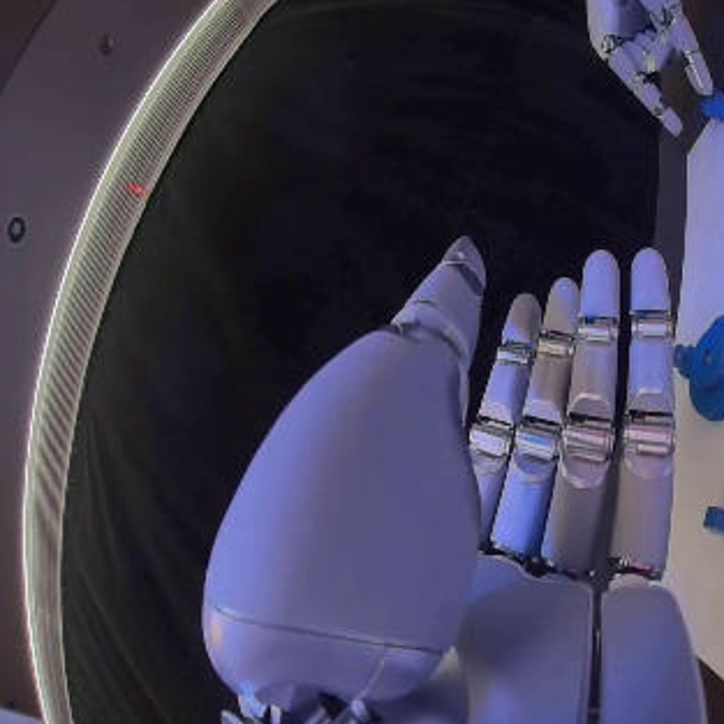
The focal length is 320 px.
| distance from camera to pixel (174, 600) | 32 inches. |
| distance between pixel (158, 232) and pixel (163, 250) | 4 inches. |
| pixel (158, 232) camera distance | 41 inches. |
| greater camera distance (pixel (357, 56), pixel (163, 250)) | Pixel (163, 250). |
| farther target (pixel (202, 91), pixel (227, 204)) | Pixel (202, 91). |
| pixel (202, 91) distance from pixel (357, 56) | 28 inches. |
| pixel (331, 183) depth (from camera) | 31 inches. |
